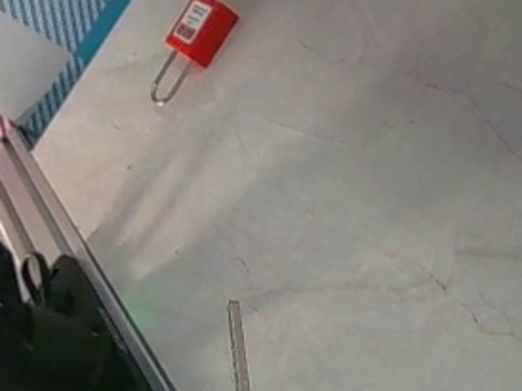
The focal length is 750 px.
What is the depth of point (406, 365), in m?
0.350
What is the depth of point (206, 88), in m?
0.536
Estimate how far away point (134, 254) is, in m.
0.522
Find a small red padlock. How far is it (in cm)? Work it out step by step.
Pixel: (206, 23)
Edges: (167, 39), (207, 65)
Span in the image = √((207 - 167)² + (65 - 39)²) = 48 px
True span ≈ 3.7 cm
Distance from the camera = focal length · true span / span in the image = 750 · 3.7 / 48 = 57.8 cm
